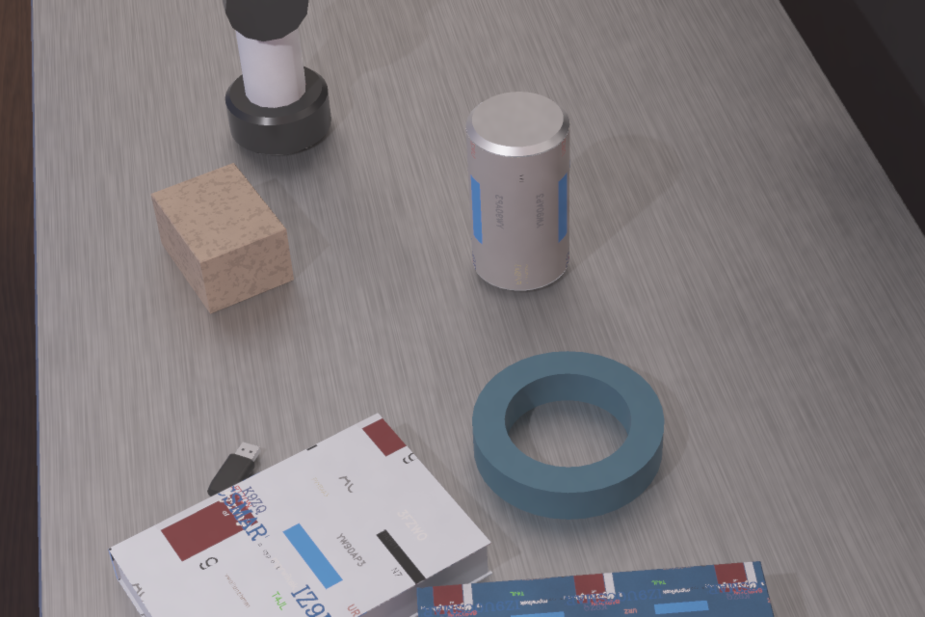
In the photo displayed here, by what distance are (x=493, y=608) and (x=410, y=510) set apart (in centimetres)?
8.7

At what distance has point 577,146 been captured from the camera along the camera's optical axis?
4.027 feet

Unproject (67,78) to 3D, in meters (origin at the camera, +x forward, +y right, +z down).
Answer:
(1.317, -0.313, -0.182)

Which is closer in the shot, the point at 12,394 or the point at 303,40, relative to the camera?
the point at 303,40

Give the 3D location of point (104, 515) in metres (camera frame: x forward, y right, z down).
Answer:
(0.989, -0.213, 0.123)

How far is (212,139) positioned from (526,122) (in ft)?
1.002

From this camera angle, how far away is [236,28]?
115.5 centimetres

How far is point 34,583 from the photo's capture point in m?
1.749

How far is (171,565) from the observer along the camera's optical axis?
3.030 feet

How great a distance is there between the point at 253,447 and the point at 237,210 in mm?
184

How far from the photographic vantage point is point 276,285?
112.7 cm

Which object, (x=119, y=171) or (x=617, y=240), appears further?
(x=119, y=171)

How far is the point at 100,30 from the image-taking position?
1.365m

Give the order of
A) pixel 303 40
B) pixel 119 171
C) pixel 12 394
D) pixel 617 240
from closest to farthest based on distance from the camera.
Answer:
pixel 617 240
pixel 119 171
pixel 303 40
pixel 12 394

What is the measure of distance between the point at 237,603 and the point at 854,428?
38.8 cm

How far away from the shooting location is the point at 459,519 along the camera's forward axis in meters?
0.939

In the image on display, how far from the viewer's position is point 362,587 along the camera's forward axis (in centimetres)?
90.7
